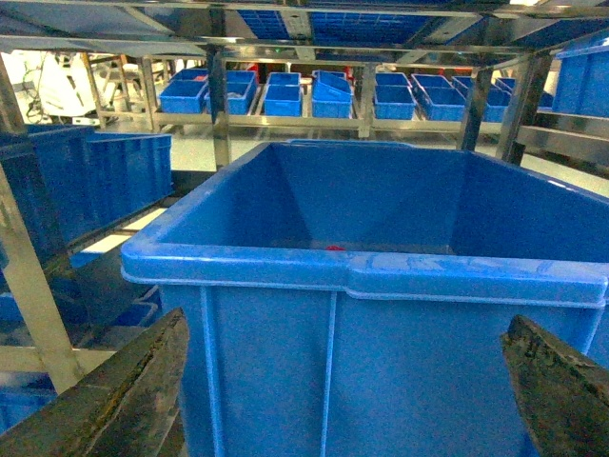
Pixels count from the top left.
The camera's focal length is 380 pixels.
Q1. What's the distance from my viewpoint to the big blue crate @ [382, 277]? Report lengths in cm. Reply in plain English.
A1. 17.8 cm.

Q2. Would the gripper have to move left or right to meet the big blue crate @ [382, 277]? Reply in plain English.
A2. Right, no doubt.

